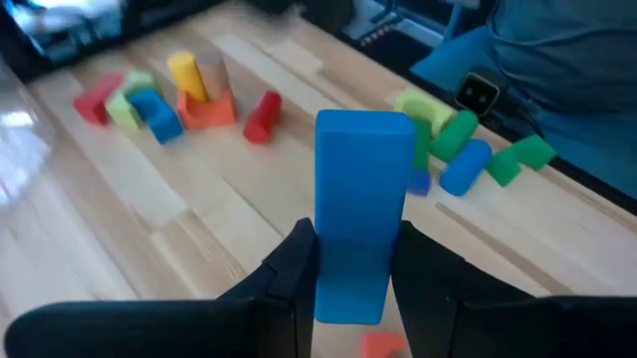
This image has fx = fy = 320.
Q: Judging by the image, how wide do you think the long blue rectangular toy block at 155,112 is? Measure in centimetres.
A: 3.1 cm
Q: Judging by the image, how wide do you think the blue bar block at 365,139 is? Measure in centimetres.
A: 2.3 cm
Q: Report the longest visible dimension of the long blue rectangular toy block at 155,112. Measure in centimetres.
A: 6.7 cm
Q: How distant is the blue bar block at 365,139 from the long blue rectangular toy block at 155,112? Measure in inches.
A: 13.9 in
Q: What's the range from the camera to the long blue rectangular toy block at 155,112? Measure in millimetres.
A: 361 mm
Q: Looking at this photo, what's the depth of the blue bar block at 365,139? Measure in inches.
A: 3.1 in
